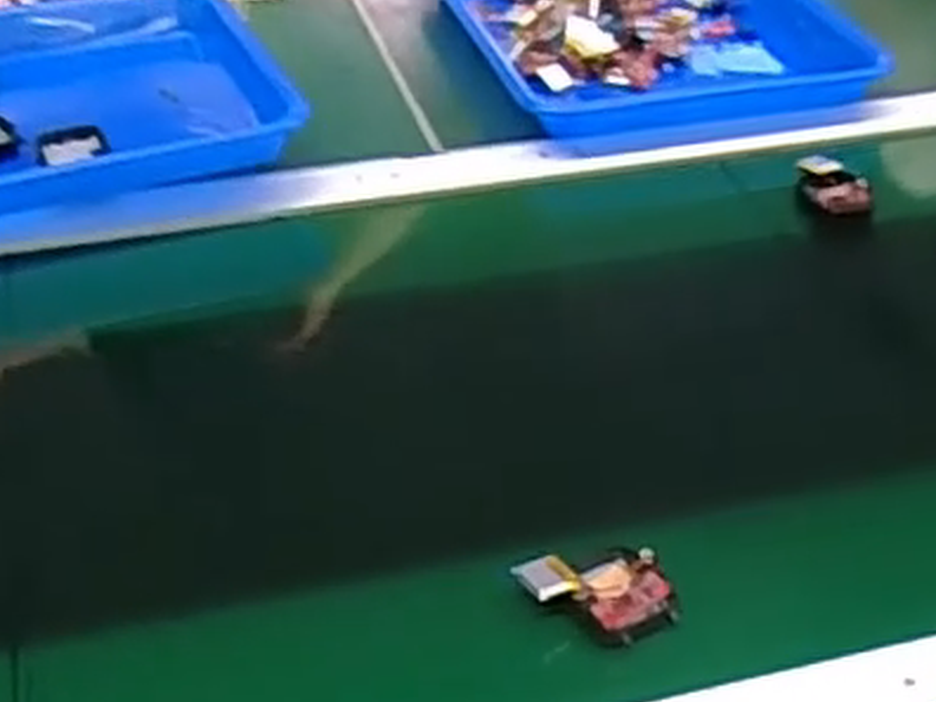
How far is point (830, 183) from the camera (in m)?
0.76
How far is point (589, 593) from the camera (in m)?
0.51
